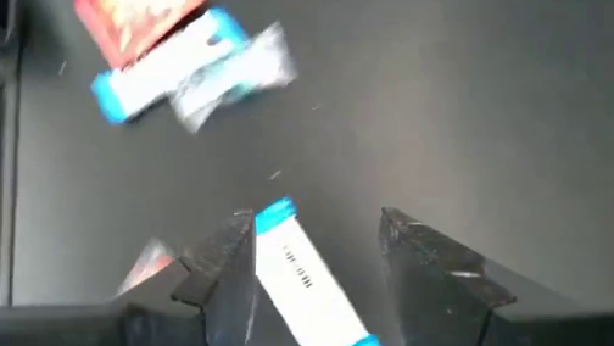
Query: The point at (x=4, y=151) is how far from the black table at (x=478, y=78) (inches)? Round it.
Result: 12 inches
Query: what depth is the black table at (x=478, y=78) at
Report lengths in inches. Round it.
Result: 9 inches
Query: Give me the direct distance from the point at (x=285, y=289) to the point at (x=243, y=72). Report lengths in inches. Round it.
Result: 5 inches
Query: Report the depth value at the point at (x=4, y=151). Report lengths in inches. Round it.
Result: 9 inches
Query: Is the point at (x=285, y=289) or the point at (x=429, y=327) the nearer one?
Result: the point at (x=429, y=327)
